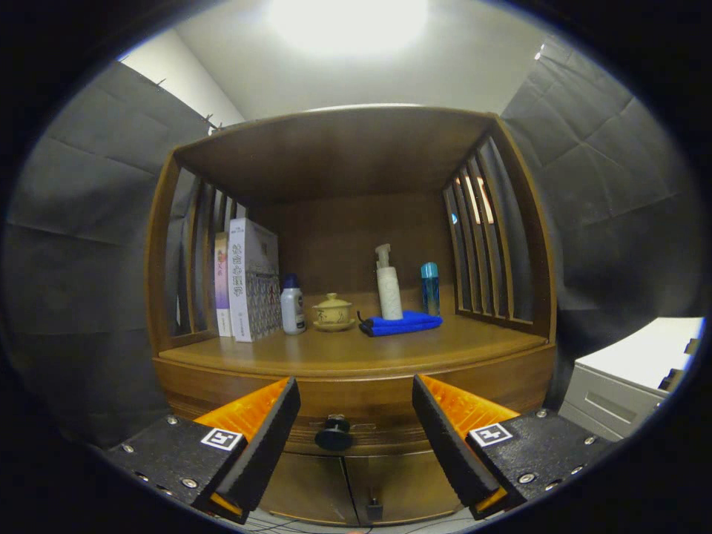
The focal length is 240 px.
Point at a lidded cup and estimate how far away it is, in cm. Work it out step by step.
Location: (333, 311)
Edge pixels: (313, 313), (353, 311)
Size in pixels = √((353 - 313)² + (313 - 311)²) = 40 px
Actual size ≈ 8.2 cm
Distance = focal length × actual size / size in pixels = 240 × 8.2 / 40 = 49.2 cm
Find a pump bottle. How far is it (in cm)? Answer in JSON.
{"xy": [389, 285], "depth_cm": 52.1}
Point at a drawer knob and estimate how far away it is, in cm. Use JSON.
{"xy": [334, 432], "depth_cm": 20.0}
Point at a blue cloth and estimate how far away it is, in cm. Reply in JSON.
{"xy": [400, 323], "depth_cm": 42.7}
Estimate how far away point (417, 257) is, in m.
0.609
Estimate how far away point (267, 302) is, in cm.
48.5
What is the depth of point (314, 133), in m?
0.332
